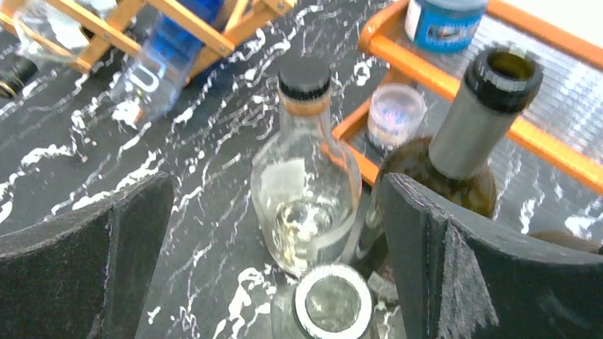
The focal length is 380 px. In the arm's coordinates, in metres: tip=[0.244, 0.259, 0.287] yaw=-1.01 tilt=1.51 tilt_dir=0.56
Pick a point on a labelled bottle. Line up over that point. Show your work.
Labelled bottle: pixel (305, 176)
Spot straight below the gripper: (301, 320)
Offset right in the picture ≈ 0.010 m
Offset up in the picture ≈ 0.060 m
Picture right, in the arm's axes = (cos(yaw), sin(yaw)) = (cos(-1.01), sin(-1.01)) = (0.532, -0.847)
Picture up, in the arm's axes = (-sin(yaw), cos(yaw)) = (0.847, 0.532)
Move = offset right × picture right + offset up × picture up = 0.010 × (0.532, -0.847) + 0.060 × (0.847, 0.532) = (0.056, 0.023) m
Goal = tip + move = (0.244, 0.259) + (0.056, 0.023) = (0.300, 0.282) m
Length of the move = √(0.056² + 0.023²) = 0.061 m
Lined up before the move (within 0.02 m)? 0.061 ≥ 0.02, so no
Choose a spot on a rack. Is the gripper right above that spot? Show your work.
Rack: pixel (383, 41)
Spot straight below the gripper: (301, 320)
Offset right in the picture ≈ 0.085 m
Offset up in the picture ≈ 0.202 m
Picture right, in the arm's axes = (cos(yaw), sin(yaw)) = (cos(-1.01), sin(-1.01)) = (0.532, -0.847)
Picture up, in the arm's axes = (-sin(yaw), cos(yaw)) = (0.847, 0.532)
Move = offset right × picture right + offset up × picture up = 0.085 × (0.532, -0.847) + 0.202 × (0.847, 0.532) = (0.216, 0.035) m
Goal = tip + move = (0.244, 0.259) + (0.216, 0.035) = (0.460, 0.294) m
Length of the move = √(0.216² + 0.035²) = 0.219 m
Lined up (within 0.02 m)? 0.219 ≥ 0.02, so no
